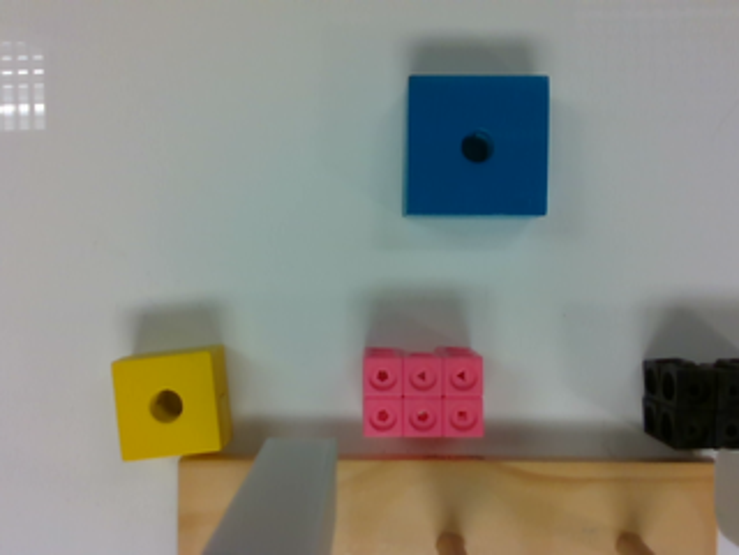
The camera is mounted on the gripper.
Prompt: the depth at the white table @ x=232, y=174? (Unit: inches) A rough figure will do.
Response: 15 inches

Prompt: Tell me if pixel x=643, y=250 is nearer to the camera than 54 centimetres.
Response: yes

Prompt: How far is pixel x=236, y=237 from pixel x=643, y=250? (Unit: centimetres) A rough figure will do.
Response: 22 centimetres

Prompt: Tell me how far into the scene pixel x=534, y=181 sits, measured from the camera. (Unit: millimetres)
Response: 352 millimetres

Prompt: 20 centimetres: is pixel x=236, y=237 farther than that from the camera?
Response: yes

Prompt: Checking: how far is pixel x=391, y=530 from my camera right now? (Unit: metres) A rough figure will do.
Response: 0.37 metres

